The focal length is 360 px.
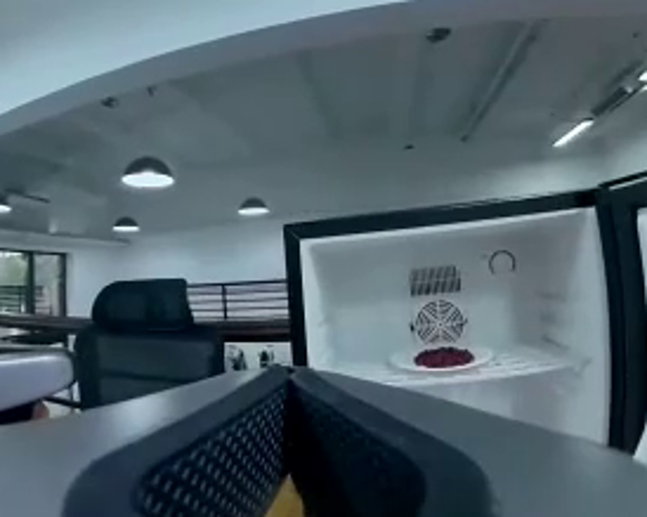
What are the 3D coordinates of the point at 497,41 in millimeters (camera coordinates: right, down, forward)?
(1654, -1946, 2789)

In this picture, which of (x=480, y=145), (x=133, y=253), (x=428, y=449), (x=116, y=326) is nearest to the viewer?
(x=428, y=449)

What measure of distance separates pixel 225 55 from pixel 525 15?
136.1 centimetres

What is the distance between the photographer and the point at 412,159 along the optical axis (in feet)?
16.462

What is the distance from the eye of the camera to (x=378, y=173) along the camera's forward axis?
16.565 ft

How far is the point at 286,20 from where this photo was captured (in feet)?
4.121

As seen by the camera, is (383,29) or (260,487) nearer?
(260,487)

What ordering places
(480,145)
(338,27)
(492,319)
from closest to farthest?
(492,319) < (338,27) < (480,145)

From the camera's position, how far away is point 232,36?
1.297 m

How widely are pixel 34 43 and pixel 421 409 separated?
2.585 metres

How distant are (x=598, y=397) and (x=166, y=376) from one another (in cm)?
107.0

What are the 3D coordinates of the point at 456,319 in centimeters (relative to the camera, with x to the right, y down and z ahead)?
(23.0, 10.9, 61.2)

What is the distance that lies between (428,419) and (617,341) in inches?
17.39

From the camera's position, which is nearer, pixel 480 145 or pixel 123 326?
pixel 123 326

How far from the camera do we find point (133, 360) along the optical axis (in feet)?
3.466

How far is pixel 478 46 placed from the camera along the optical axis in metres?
2.843

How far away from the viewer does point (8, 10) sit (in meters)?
1.546

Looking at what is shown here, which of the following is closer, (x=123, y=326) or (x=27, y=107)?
(x=123, y=326)

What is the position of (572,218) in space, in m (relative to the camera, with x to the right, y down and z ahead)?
(0.315, -0.042, 0.407)

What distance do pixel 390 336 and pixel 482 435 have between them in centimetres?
58.1

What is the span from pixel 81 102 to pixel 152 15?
25.74 inches

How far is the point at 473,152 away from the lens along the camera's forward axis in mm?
4973

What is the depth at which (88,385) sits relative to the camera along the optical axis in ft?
3.420
